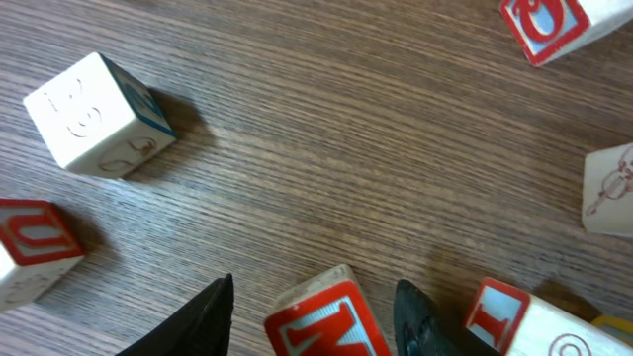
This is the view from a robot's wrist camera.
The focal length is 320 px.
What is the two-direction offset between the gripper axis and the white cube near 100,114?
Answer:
7.0 cm left / 4.7 cm up
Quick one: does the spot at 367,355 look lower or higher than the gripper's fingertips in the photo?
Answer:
lower
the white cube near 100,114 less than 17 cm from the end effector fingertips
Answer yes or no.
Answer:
yes
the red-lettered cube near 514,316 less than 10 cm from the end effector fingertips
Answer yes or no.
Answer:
yes
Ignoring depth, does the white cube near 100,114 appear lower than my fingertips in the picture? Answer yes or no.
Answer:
no
